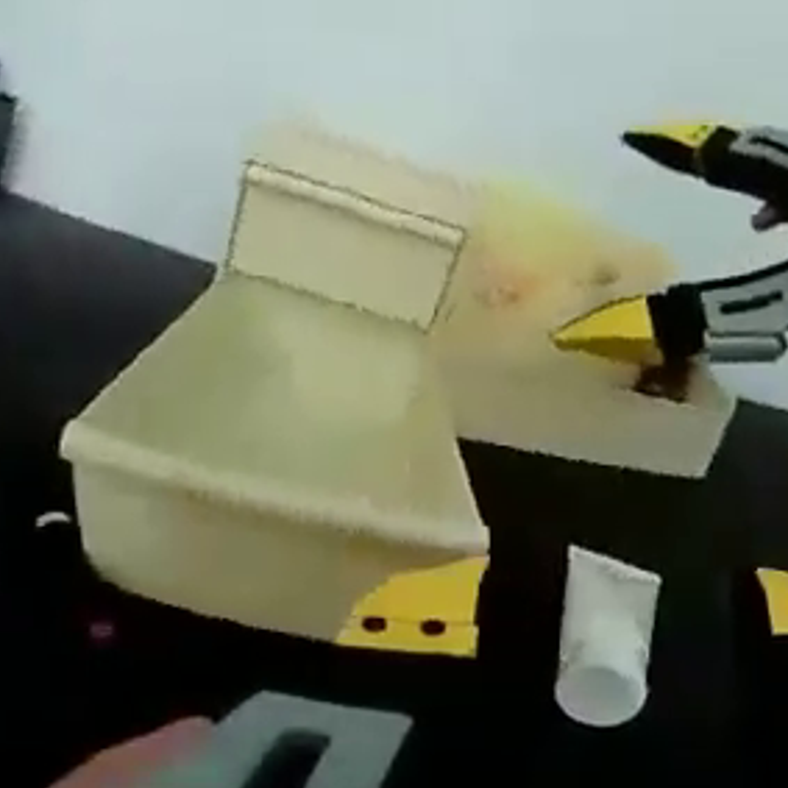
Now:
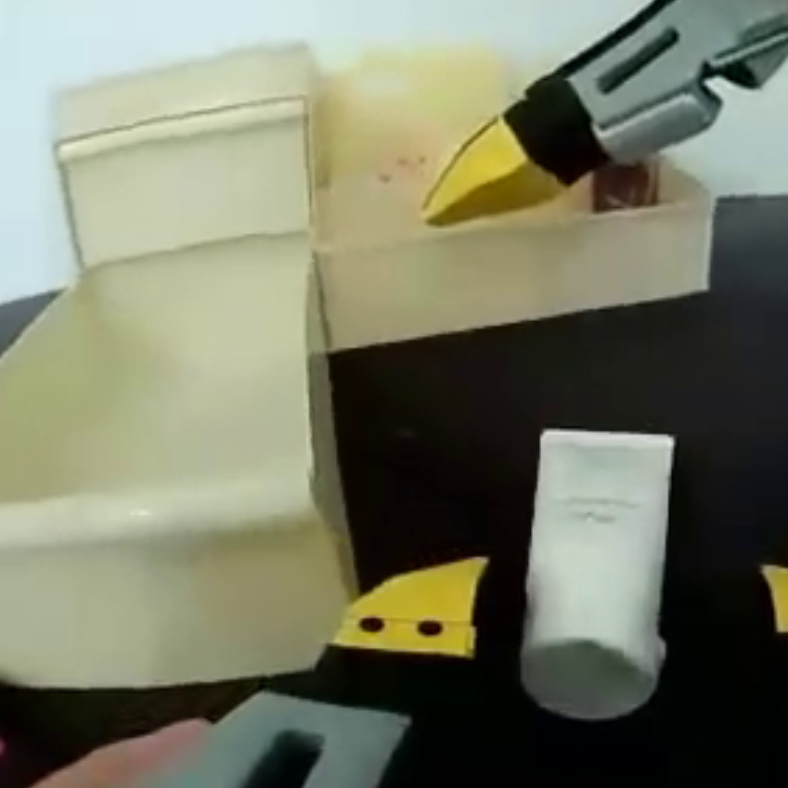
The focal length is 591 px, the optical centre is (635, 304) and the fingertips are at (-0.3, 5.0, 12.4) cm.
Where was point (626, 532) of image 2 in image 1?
[641, 614]
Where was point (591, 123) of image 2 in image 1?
[705, 330]
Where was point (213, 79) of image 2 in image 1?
[403, 183]
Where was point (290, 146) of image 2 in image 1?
[440, 263]
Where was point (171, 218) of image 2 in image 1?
[322, 271]
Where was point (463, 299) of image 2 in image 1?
[521, 423]
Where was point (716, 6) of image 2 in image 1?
out of view
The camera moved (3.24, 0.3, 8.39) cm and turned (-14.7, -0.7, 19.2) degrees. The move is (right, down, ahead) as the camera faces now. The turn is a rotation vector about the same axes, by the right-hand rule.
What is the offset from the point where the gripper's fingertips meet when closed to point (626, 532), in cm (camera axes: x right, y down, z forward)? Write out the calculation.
Match in image 1: (641, 614)
Lens distortion: too large to triangulate
Depth by eye ≈ 11.9 cm
Right of the camera ≈ -0.2 cm
Down from the camera ≈ 4.8 cm
From the fingertips = (right, down, depth) − fingertips = (-0.2, 4.8, 11.9) − (-0.3, 5.0, 12.4) = (0.1, -0.2, -0.5) cm
Between the fingers? yes
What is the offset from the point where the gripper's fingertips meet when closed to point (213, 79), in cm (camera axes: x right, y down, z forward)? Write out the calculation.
Match in image 1: (403, 183)
Lens distortion: too large to triangulate
Depth by eye ≈ 19.1 cm
Right of the camera ≈ -18.1 cm
Down from the camera ≈ -9.6 cm
From the fingertips = (right, down, depth) − fingertips = (-18.1, -9.6, 19.1) − (-0.3, 5.0, 12.4) = (-17.8, -14.6, 6.7) cm
Between the fingers? no
